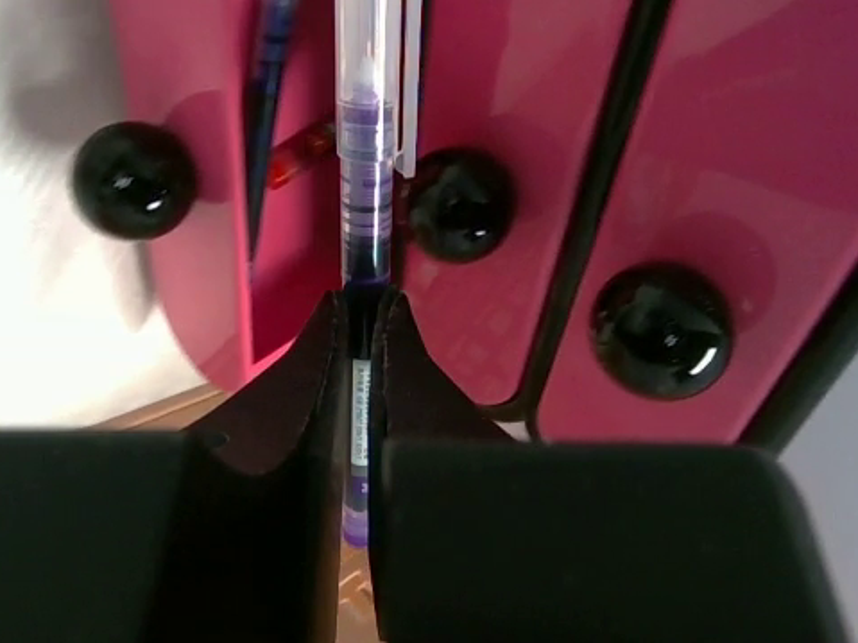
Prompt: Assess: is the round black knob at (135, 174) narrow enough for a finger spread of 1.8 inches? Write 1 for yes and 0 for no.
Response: 1

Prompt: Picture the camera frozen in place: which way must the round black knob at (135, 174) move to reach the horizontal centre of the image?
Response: right

